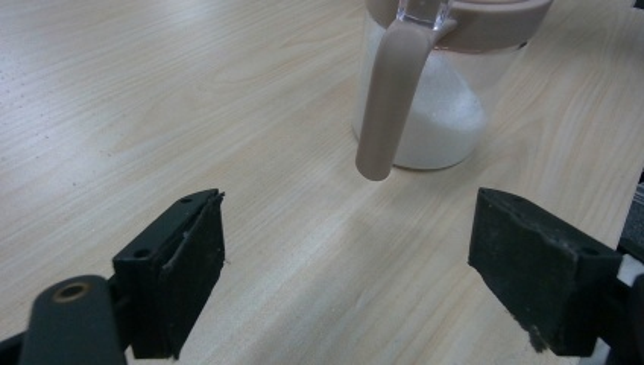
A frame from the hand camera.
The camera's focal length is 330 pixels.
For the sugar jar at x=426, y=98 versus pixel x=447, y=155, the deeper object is pixel x=447, y=155.
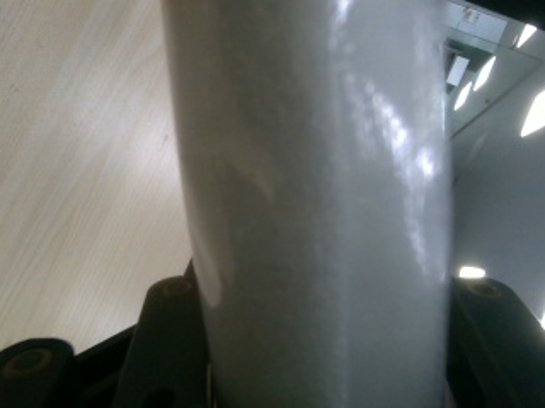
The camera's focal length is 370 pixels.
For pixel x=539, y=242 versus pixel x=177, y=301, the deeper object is pixel x=539, y=242.
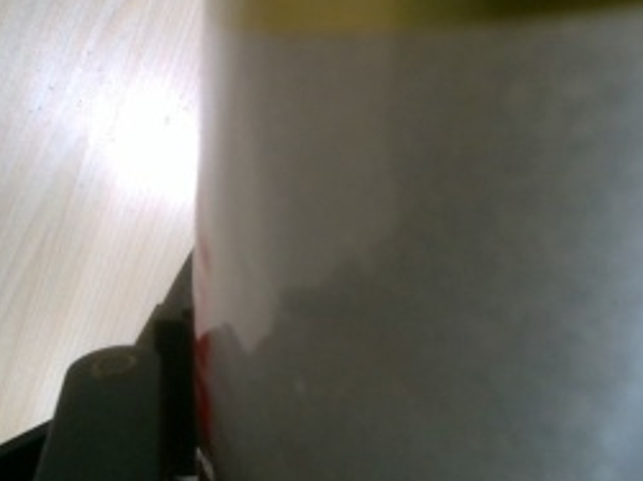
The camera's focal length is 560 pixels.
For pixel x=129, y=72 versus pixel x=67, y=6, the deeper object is pixel x=129, y=72.
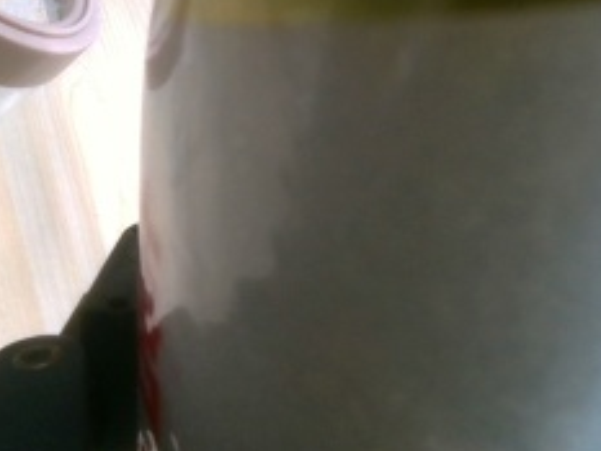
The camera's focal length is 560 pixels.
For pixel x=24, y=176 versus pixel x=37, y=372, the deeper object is pixel x=24, y=176.
